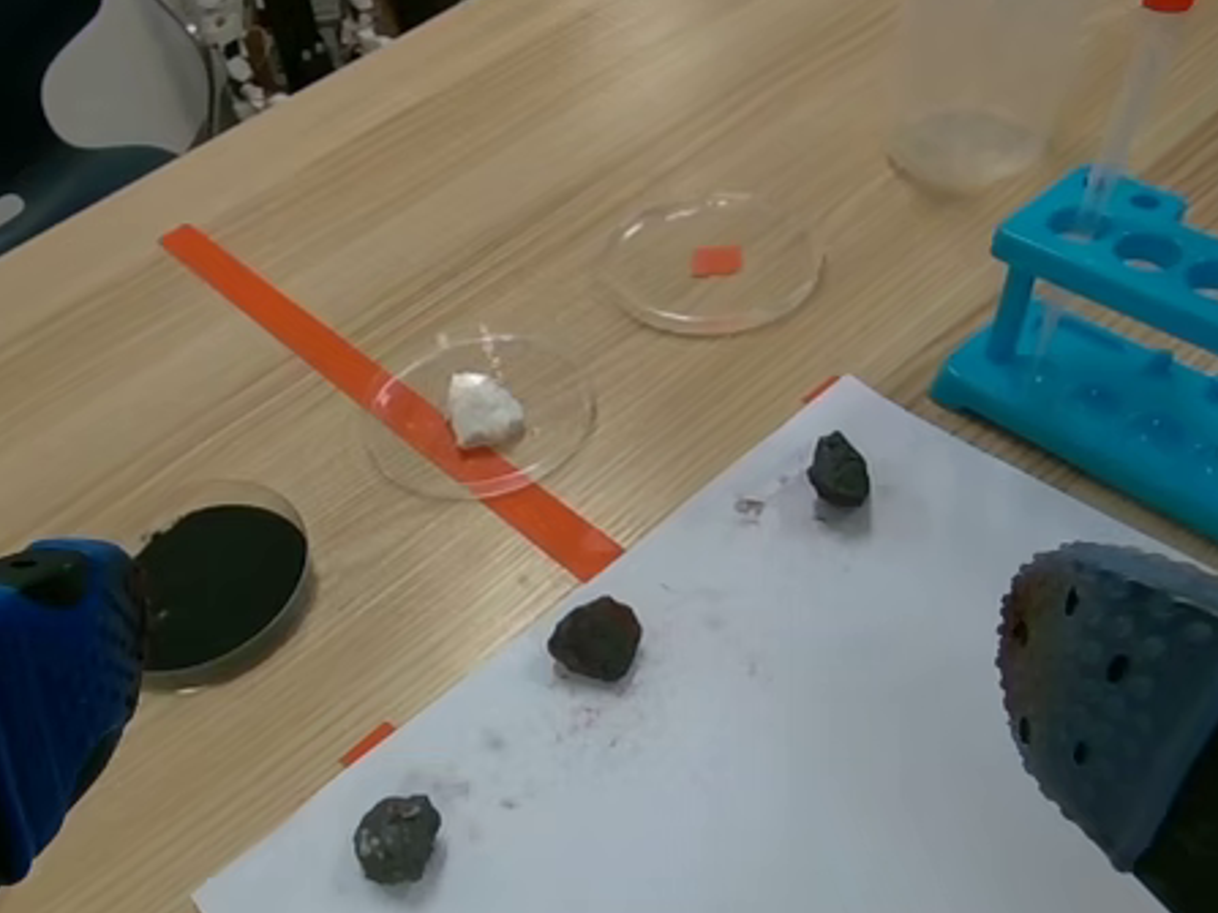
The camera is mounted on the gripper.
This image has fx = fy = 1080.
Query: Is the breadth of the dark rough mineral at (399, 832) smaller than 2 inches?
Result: Yep.
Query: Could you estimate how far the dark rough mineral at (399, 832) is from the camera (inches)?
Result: Approximately 12 inches.
